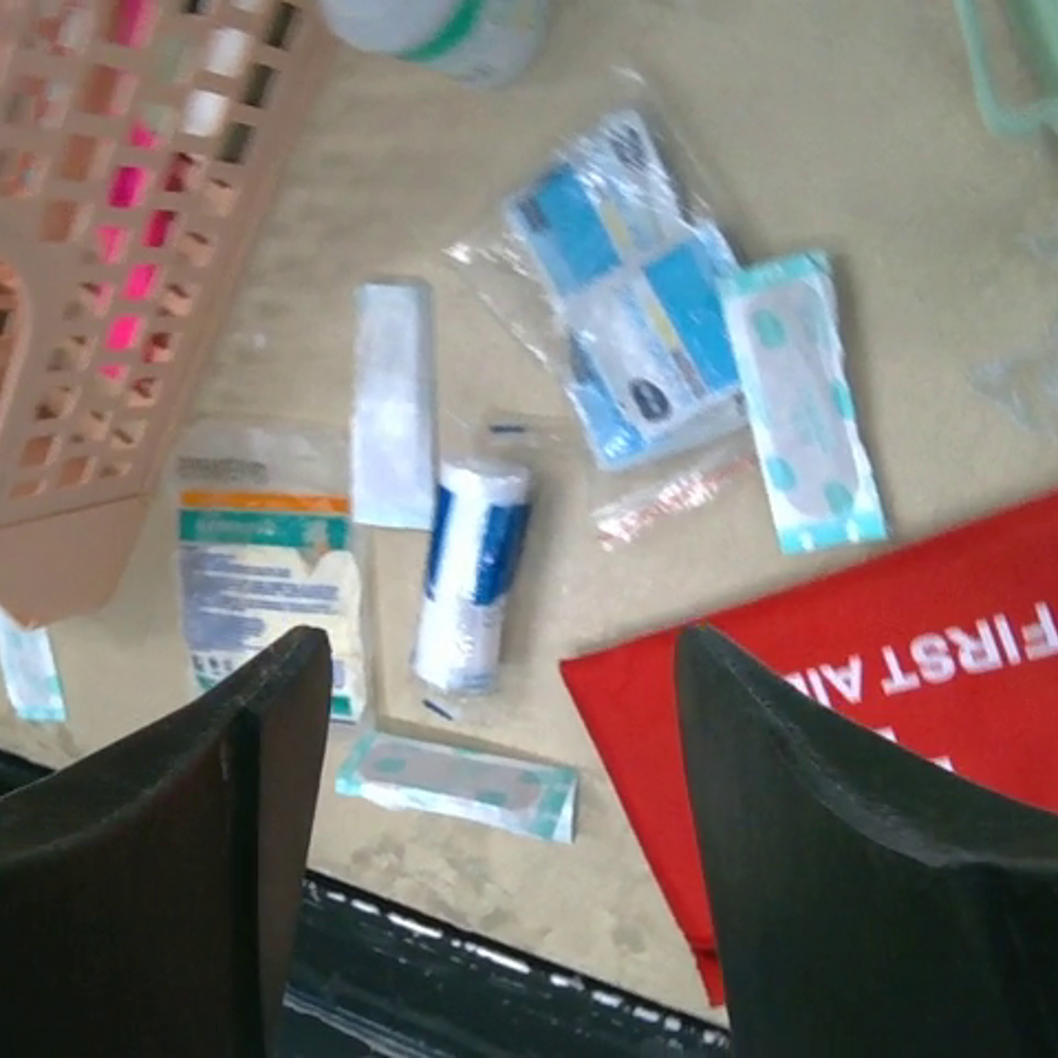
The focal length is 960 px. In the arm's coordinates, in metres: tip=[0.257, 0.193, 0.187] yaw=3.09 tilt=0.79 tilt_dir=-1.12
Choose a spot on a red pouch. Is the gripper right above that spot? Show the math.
Red pouch: at (1021, 644)
Going straight down, the gripper lands at: (754, 481)
Error right in the image: about 0.080 m
Error up in the image: about -0.039 m
Image right, in the arm's axes = (cos(yaw), sin(yaw)) = (cos(3.09), sin(3.09)) = (-0.999, 0.052)
Image up, in the arm's axes = (-sin(yaw), cos(yaw)) = (-0.052, -0.999)
Move = error right * image right + error up * image up = 0.080 * (-0.999, 0.052) + (-0.039) * (-0.052, -0.999) = (-0.078, 0.043) m
New position = tip + move = (0.257, 0.193) + (-0.078, 0.043) = (0.179, 0.236) m
Distance to move = sqrt((-0.078)^2 + 0.043^2) = 0.089 m
Lined up (within 0.02 m)? 0.089 >= 0.02, so no
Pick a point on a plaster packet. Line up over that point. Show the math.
Plaster packet: at (497, 792)
Going straight down, the gripper lands at: (754, 481)
Error right in the image: about -0.084 m
Error up in the image: about -0.118 m
Image right, in the arm's axes = (cos(yaw), sin(yaw)) = (cos(3.09), sin(3.09)) = (-0.999, 0.052)
Image up, in the arm's axes = (-sin(yaw), cos(yaw)) = (-0.052, -0.999)
Move = error right * image right + error up * image up = -0.084 * (-0.999, 0.052) + (-0.118) * (-0.052, -0.999) = (0.090, 0.114) m
New position = tip + move = (0.257, 0.193) + (0.090, 0.114) = (0.347, 0.307) m
Distance to move = sqrt(0.090^2 + 0.114^2) = 0.145 m
Lined up before moving (within 0.02 m)? 0.145 >= 0.02, so no
